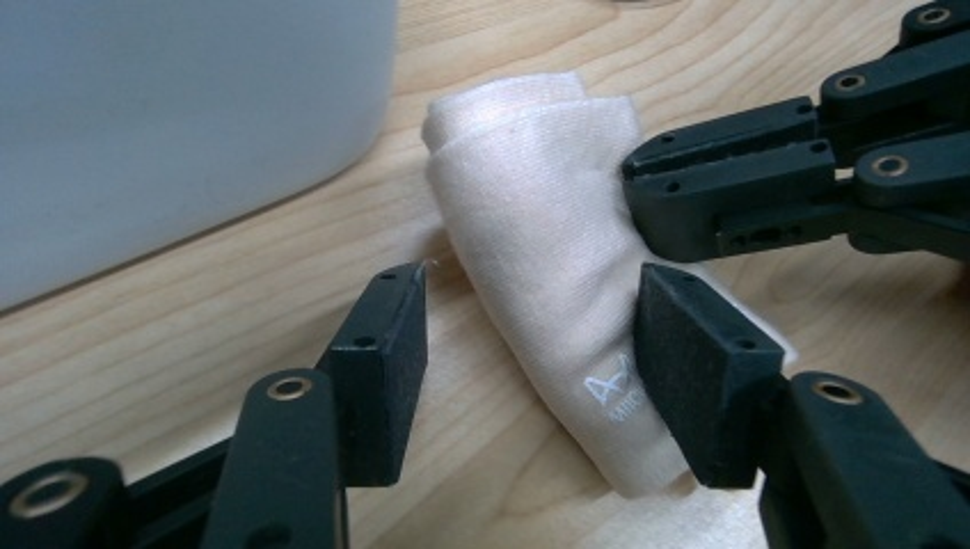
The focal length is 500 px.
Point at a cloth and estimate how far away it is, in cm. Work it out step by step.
Pixel: (527, 207)
Edge pixels: (522, 76), (573, 436)
Apparent span = sqrt((573 - 522)**2 + (436 - 76)**2) = 364 px
Physical span ~ 7.3 cm
Distance = focal length * physical span / apparent span = 500 * 7.3 / 364 = 10.0 cm
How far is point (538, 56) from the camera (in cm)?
17.4
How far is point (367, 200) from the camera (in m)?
0.132
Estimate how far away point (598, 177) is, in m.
0.108
